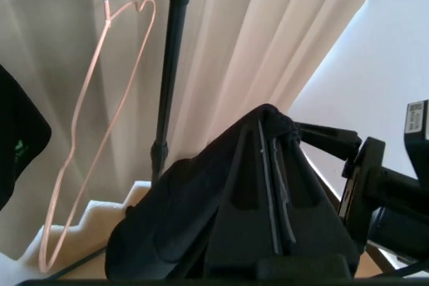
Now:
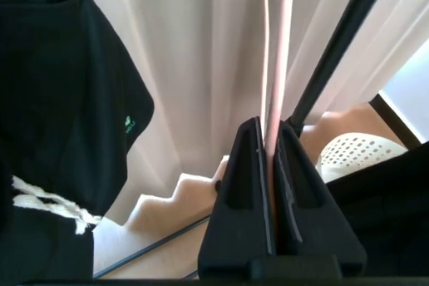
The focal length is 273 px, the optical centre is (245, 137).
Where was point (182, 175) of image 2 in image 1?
[91, 201]
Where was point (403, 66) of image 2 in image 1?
[293, 102]
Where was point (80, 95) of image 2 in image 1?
out of view
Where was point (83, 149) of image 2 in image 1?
out of view
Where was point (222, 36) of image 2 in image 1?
[113, 76]
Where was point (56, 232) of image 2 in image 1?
out of view
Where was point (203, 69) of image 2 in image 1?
[98, 101]
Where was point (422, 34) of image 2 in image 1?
[300, 78]
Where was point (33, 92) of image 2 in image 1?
out of view
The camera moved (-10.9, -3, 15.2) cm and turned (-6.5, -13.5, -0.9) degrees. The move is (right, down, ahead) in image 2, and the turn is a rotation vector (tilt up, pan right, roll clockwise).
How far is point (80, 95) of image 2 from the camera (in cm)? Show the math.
Same point in image 1: out of view, so can't triangulate
Depth by eye ≈ 31.7 cm
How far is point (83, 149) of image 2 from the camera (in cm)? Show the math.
Same point in image 1: out of view, so can't triangulate
Depth by eye ≈ 36.2 cm
